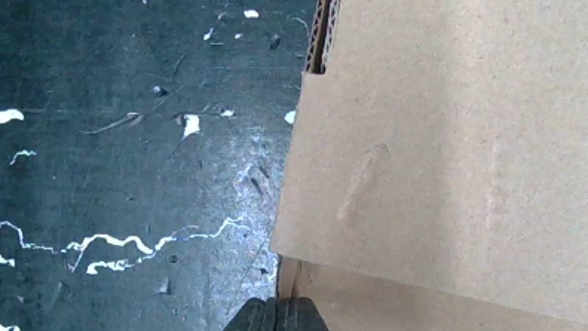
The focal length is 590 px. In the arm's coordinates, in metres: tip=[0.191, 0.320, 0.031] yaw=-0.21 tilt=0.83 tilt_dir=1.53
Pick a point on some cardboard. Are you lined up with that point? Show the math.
Cardboard: pixel (539, 126)
Going straight down, the gripper lands at: (287, 298)
Gap right in the image ≈ 0.058 m
Gap up in the image ≈ 0.043 m
Image right, in the arm's axes = (cos(yaw), sin(yaw)) = (cos(-0.21), sin(-0.21)) = (0.978, -0.208)
Image up, in the arm's axes = (-sin(yaw), cos(yaw)) = (0.208, 0.978)
Move = gap right × image right + gap up × image up = 0.058 × (0.978, -0.208) + 0.043 × (0.208, 0.978) = (0.066, 0.030) m
Goal = tip + move = (0.191, 0.320) + (0.066, 0.030) = (0.257, 0.350) m
Distance to move = √(0.066² + 0.030²) = 0.072 m
Lined up (within 0.02 m)? 0.072 ≥ 0.02, so no
